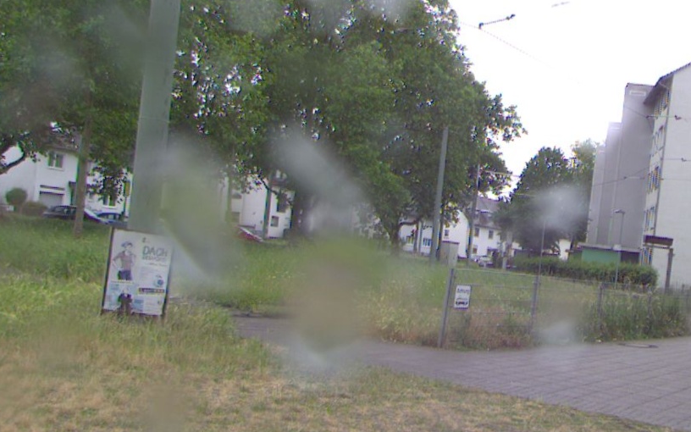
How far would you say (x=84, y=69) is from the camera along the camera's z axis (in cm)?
2367

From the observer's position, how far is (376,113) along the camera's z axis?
133 feet

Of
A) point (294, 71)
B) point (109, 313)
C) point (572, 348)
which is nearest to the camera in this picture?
point (109, 313)

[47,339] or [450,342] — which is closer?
[47,339]

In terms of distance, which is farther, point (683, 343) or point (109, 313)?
point (683, 343)

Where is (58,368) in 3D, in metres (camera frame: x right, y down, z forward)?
(-2.38, 1.26, 7.61)

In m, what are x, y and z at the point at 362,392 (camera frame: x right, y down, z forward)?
(0.17, 1.58, 7.79)

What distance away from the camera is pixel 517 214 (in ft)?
239

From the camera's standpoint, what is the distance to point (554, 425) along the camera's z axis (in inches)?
275

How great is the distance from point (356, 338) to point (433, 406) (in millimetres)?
4871

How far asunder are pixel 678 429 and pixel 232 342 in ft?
17.5

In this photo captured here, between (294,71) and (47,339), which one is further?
(294,71)

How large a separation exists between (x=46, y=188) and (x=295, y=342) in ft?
246

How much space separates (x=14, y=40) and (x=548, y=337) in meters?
18.1

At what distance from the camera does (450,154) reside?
42.9m

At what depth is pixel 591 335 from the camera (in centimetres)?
1501

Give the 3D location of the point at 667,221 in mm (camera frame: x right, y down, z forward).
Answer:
(20861, 244, 51869)

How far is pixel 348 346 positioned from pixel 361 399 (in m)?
3.66

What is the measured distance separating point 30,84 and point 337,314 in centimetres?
1802

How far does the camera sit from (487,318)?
13317mm

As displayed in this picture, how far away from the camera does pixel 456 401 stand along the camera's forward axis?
7.90m

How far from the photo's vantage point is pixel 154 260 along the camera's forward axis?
9722mm

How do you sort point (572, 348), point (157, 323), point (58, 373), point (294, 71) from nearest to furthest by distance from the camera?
point (58, 373), point (157, 323), point (572, 348), point (294, 71)
